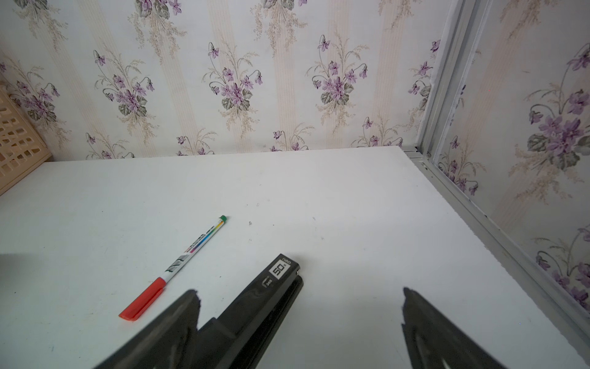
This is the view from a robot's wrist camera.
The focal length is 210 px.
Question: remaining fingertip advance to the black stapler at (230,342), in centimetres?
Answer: 2.3

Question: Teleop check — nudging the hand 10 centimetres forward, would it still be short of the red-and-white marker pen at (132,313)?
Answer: Nope.

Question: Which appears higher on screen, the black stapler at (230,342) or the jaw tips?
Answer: The jaw tips.

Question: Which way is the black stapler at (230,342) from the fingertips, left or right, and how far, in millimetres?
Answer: left 47

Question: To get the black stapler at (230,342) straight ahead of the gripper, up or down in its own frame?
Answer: down

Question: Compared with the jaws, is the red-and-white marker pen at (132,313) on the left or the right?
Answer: left

